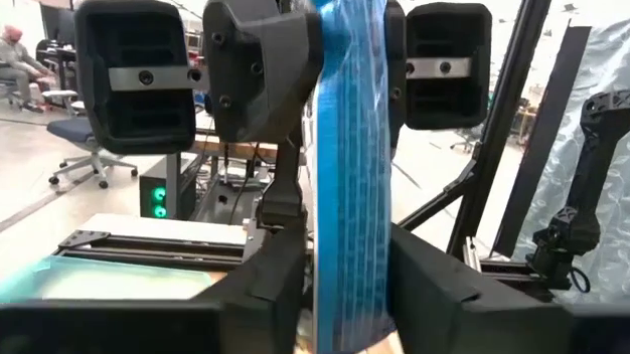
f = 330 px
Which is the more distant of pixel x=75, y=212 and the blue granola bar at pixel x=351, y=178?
pixel x=75, y=212
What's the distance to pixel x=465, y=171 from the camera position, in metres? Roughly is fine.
0.6 m
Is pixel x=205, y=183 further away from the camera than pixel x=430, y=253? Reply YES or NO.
YES
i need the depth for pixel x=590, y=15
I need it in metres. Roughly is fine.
2.2 m
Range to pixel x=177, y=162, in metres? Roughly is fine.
1.8 m
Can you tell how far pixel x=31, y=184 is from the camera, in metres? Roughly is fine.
2.8 m
